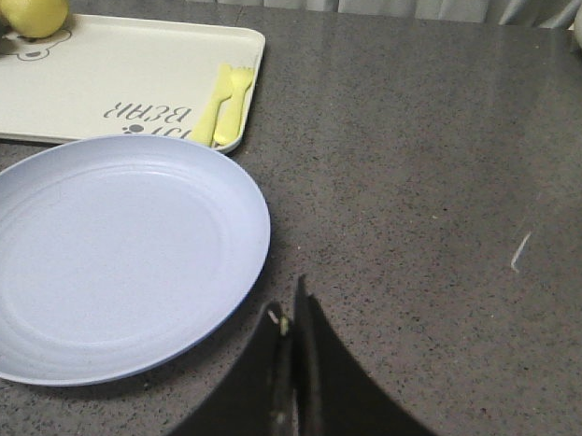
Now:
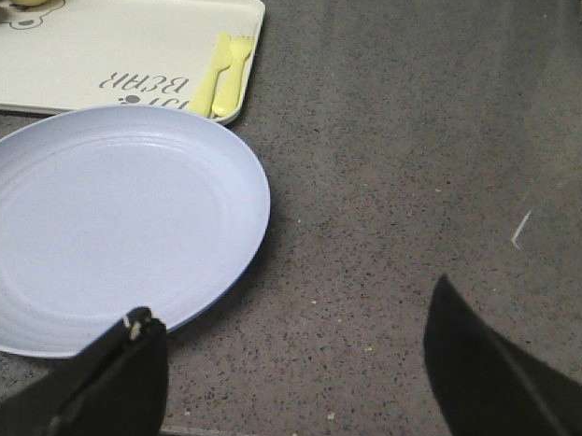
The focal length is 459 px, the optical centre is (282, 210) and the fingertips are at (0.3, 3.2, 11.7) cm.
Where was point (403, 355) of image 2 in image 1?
[402, 382]
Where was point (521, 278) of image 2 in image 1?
[519, 304]
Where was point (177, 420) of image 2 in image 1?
out of view
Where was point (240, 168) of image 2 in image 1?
[241, 196]
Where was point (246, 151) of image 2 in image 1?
[246, 179]
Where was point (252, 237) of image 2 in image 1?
[252, 264]
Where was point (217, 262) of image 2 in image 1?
[217, 289]
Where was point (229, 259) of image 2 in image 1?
[229, 286]
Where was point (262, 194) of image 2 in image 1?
[263, 221]
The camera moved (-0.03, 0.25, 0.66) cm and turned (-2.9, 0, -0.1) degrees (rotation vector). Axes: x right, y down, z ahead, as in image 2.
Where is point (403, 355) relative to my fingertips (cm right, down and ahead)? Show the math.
Match in image 1: (402, 382)
Lens distortion: small
With the camera's turn undone = (402, 382) rotated by (2.9, 0, 0.1) degrees = (400, 356)
Parallax in x = 400 - 403 = -3 px, too small to triangulate
Depth by eye ≈ 28.3 cm
Right of the camera = (x - centre x) × depth / focal length = (403 - 282) × 28.3 / 459 = 7.5 cm
Down from the camera = (y - centre y) × depth / focal length = (355 - 210) × 28.3 / 459 = 8.9 cm
From the fingertips = (right, down, depth) - fingertips = (7.5, 8.9, 28.3) - (0.3, 3.2, 11.7) = (7.2, 5.7, 16.6) cm
Would closing now pinch that exact spot? no
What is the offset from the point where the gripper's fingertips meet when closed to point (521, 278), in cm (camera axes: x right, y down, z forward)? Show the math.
Match in image 1: (519, 304)
Lens distortion: small
With the camera's turn undone = (519, 304) rotated by (2.9, 0, 0.1) degrees = (517, 280)
Parallax in x = 517 - 521 = -4 px, too small to triangulate
Depth by eye ≈ 32.4 cm
Right of the camera ≈ 16.7 cm
Down from the camera ≈ 4.8 cm
From the fingertips = (right, down, depth) - fingertips = (16.7, 4.8, 32.4) - (0.3, 3.2, 11.7) = (16.4, 1.6, 20.7) cm
Would closing now pinch that exact spot? no
